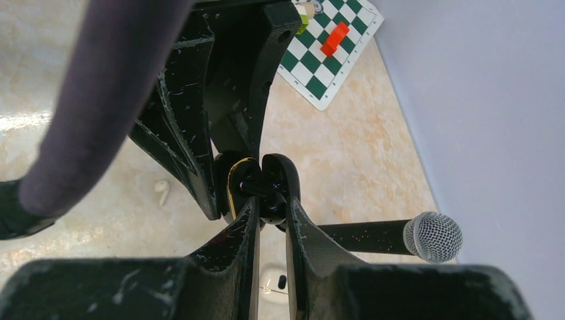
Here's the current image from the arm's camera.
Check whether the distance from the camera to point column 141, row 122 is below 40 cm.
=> Yes.
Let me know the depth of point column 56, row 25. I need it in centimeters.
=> 36.7 cm.
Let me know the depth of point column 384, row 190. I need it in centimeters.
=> 56.5 cm.
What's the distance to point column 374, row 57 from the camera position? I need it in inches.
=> 25.4 in.
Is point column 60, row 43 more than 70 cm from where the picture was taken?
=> No.
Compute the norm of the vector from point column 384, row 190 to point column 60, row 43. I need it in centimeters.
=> 56.3 cm.
